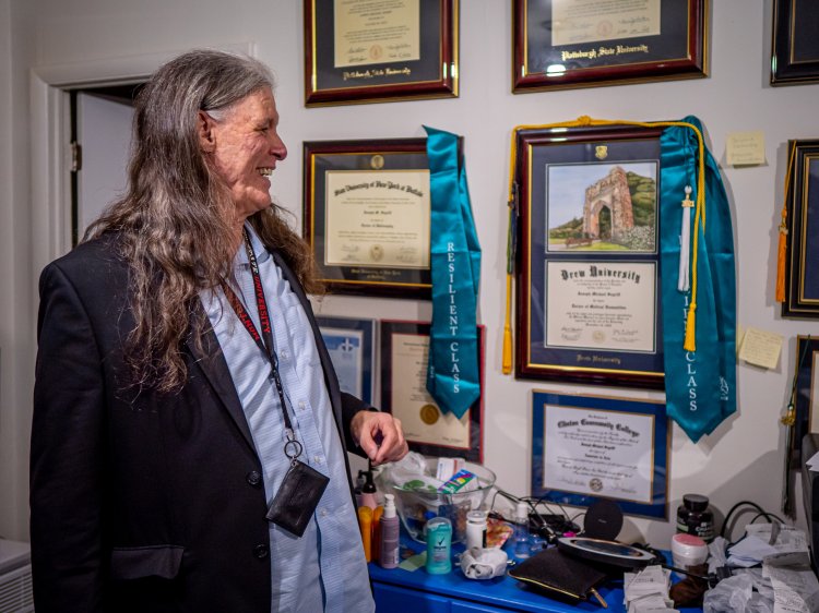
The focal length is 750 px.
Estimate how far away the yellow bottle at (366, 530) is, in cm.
187.7
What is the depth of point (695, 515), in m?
1.795
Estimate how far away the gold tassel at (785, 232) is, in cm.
173.8
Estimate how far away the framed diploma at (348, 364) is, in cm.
224.2
